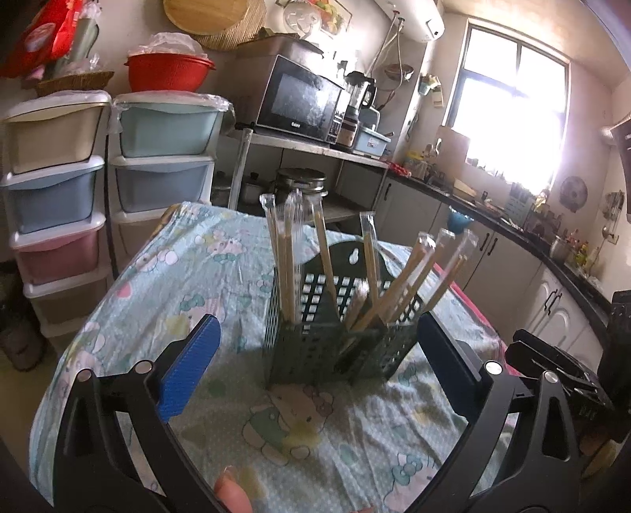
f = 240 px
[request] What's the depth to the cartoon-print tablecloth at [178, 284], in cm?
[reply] It's about 33.8 centimeters away.
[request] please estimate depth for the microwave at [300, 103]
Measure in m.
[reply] Roughly 0.759 meters.
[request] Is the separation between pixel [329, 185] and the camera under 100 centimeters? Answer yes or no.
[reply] no
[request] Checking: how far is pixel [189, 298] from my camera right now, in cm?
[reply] Depth: 32.1 centimeters.
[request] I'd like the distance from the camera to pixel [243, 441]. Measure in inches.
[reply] Looks like 6.8 inches.
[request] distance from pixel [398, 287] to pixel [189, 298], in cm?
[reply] About 28.5 centimeters apart.
